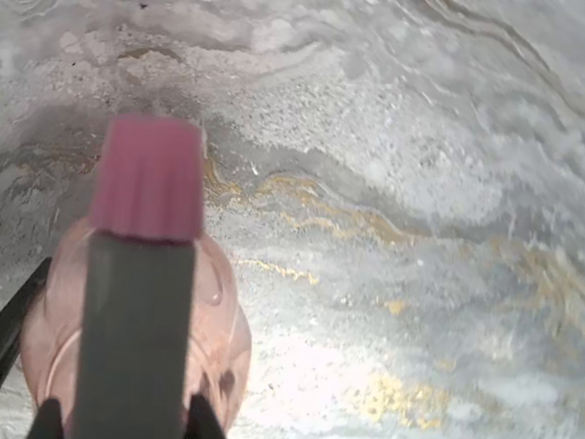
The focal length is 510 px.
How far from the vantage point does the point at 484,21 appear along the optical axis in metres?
0.301

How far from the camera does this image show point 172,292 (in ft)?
0.239

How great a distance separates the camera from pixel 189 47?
0.953ft

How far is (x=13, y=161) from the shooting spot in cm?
29.6

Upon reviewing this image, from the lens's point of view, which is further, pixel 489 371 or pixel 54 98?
pixel 489 371

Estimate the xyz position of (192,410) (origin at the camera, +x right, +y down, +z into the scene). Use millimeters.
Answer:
(-18, 31, 92)

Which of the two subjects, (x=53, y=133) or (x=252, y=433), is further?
(x=252, y=433)

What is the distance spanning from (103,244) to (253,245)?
0.249 m

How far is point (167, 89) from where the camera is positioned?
294mm

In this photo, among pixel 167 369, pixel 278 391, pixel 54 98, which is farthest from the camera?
pixel 278 391

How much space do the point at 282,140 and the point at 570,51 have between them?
0.148 meters

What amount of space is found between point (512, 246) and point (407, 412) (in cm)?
10.6

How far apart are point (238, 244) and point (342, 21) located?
134mm

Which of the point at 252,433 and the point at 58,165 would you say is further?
the point at 252,433

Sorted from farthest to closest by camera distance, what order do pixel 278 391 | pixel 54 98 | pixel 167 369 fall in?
pixel 278 391 > pixel 54 98 > pixel 167 369

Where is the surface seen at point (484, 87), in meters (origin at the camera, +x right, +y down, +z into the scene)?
(0.096, -0.068, 0.309)

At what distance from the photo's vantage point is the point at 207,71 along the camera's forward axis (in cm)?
29.4

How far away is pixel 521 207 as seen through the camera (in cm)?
32.4

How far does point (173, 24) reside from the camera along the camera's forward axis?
28.7 centimetres

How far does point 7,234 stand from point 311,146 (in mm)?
203

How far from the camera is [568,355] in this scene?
343mm

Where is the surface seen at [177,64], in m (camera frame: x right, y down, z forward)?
(-0.068, -0.086, 0.292)

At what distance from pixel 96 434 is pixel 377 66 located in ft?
0.870
